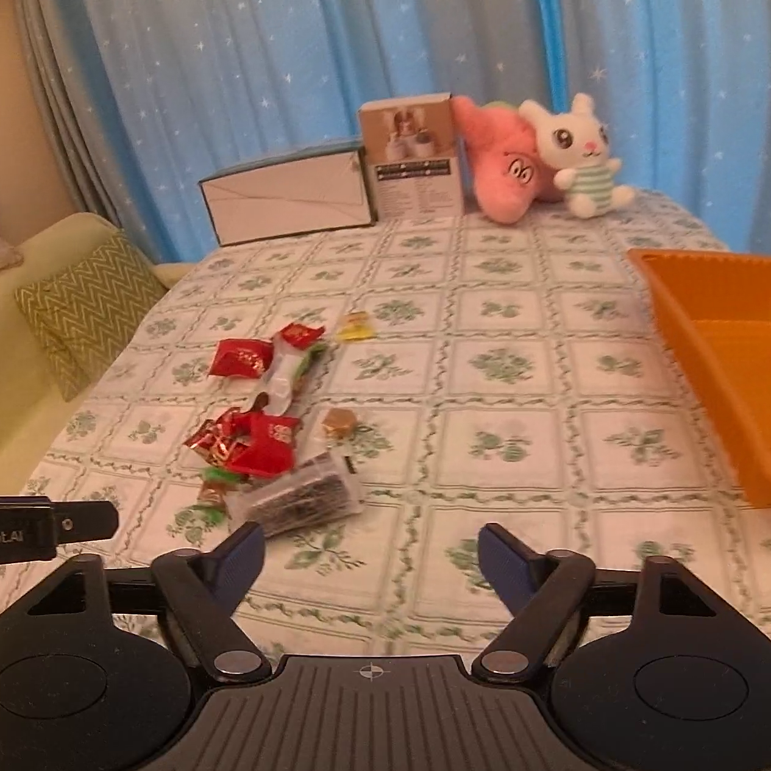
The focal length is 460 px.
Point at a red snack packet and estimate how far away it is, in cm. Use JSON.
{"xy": [248, 359], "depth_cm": 39.3}
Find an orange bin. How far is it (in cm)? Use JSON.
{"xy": [712, 306], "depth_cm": 34.1}
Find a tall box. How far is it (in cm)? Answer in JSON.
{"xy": [410, 133], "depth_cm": 55.0}
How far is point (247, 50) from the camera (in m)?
0.764
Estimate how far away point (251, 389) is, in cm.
40.0
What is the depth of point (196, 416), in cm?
38.7
